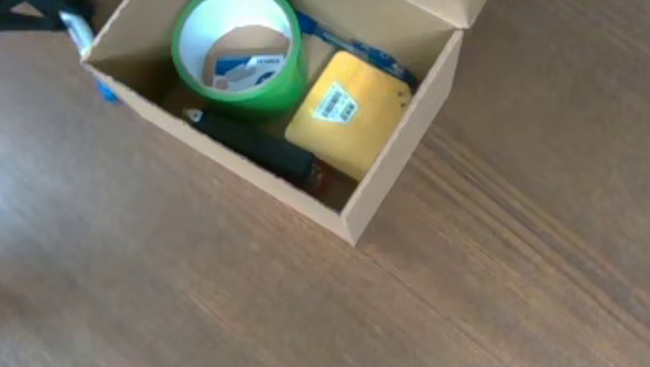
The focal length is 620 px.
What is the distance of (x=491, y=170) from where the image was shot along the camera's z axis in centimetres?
44.3

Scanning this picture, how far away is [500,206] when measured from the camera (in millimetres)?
436

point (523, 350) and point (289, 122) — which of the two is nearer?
point (523, 350)

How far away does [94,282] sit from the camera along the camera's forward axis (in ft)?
1.488

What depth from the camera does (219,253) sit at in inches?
17.67

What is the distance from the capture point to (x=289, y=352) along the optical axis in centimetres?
42.7

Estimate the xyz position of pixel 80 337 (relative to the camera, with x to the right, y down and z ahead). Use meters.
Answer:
(-0.175, 0.111, 0.445)

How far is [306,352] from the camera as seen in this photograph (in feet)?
1.395

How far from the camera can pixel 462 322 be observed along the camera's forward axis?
1.375 feet

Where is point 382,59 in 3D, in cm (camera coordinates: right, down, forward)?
(4.3, -9.0, 45.4)

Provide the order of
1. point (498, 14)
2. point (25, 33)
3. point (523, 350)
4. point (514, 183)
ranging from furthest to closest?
1. point (25, 33)
2. point (498, 14)
3. point (514, 183)
4. point (523, 350)

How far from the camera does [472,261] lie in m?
0.429

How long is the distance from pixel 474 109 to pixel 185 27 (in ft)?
0.707

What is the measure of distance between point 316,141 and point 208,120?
0.255 ft

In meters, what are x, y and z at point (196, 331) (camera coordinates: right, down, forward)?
(-0.090, 0.105, 0.437)

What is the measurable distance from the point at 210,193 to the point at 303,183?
7.6 cm

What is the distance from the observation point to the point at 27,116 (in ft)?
1.610

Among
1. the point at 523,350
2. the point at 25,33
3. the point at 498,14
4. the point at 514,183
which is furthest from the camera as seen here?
the point at 25,33

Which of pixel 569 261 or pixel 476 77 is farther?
pixel 476 77

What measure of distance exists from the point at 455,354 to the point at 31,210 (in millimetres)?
330

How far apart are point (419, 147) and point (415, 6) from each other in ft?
0.376

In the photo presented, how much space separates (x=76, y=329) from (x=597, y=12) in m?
0.452
